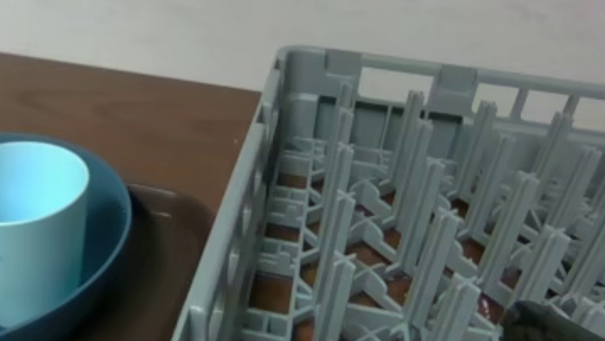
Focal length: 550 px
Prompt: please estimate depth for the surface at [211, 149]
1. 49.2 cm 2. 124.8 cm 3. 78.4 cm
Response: 1.

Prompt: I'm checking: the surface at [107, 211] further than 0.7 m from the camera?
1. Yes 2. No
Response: 2.

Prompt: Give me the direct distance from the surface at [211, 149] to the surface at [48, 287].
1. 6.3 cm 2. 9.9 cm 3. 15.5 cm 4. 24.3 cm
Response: 4.

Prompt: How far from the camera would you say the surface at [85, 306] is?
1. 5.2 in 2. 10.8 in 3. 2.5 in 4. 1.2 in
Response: 2.

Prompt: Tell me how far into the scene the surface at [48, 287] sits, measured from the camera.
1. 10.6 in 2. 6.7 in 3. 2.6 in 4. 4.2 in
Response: 1.

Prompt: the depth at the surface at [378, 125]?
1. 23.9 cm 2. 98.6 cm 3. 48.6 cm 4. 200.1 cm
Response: 3.

